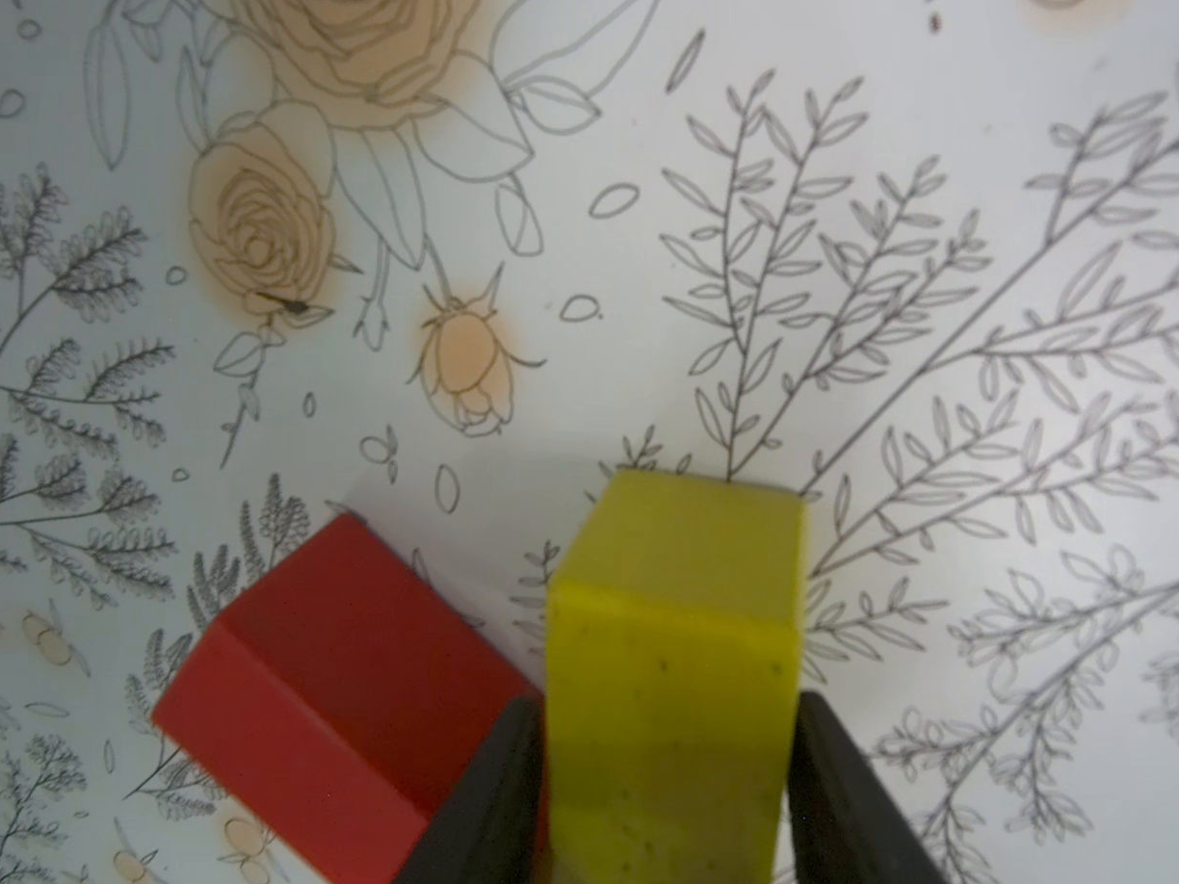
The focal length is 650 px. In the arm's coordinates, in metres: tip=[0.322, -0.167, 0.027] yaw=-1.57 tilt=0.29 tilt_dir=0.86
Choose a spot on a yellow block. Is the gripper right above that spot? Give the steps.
Yellow block: pixel (676, 643)
Spot straight below the gripper: (655, 724)
Error right in the picture: about 0.006 m
Error up in the picture: about 0.025 m
Picture right, in the arm's axes = (cos(yaw), sin(yaw)) = (cos(-1.57), sin(-1.57)) = (0.001, -1.000)
Picture up, in the arm's axes = (-sin(yaw), cos(yaw)) = (1.000, 0.001)
Move = error right * picture right + error up * picture up = 0.006 * (0.001, -1.000) + 0.025 * (1.000, 0.001) = (0.025, -0.006) m
New position = tip + move = (0.322, -0.167) + (0.025, -0.006) = (0.347, -0.173) m
Distance to move = sqrt(0.025^2 + (-0.006)^2) = 0.026 m
Lined up (within 0.02 m)? 0.026 >= 0.02, so no
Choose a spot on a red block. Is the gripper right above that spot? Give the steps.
Red block: pixel (339, 663)
Spot straight below the gripper: (655, 724)
Error right in the picture: about -0.047 m
Error up in the picture: about 0.007 m
Picture right, in the arm's axes = (cos(yaw), sin(yaw)) = (cos(-1.57), sin(-1.57)) = (0.001, -1.000)
Picture up, in the arm's axes = (-sin(yaw), cos(yaw)) = (1.000, 0.001)
Move = error right * picture right + error up * picture up = -0.047 * (0.001, -1.000) + 0.007 * (1.000, 0.001) = (0.007, 0.047) m
New position = tip + move = (0.322, -0.167) + (0.007, 0.047) = (0.329, -0.120) m
Distance to move = sqrt(0.007^2 + 0.047^2) = 0.048 m
Lined up (within 0.02 m)? 0.048 >= 0.02, so no
